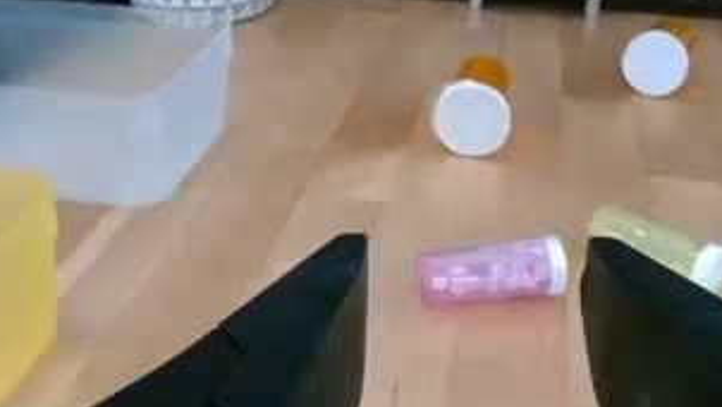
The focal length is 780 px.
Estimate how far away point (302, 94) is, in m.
0.534
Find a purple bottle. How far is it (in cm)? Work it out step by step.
Location: (515, 269)
Opposite edges: (422, 283), (567, 263)
Size in pixels = √((567 − 422)² + (283 − 263)²) = 146 px
Real size ≈ 6.4 cm
Depth = focal length × real size ÷ size in pixels = 780 × 6.4 ÷ 146 = 34.2 cm
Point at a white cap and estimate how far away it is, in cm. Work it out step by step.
Location: (474, 113)
Opposite edges: (435, 101), (505, 136)
Size in pixels = √((505 − 435)² + (136 − 101)²) = 78 px
Real size ≈ 4.6 cm
Depth = focal length × real size ÷ size in pixels = 780 × 4.6 ÷ 78 = 46.0 cm
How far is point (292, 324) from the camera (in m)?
0.077
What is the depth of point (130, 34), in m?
0.474
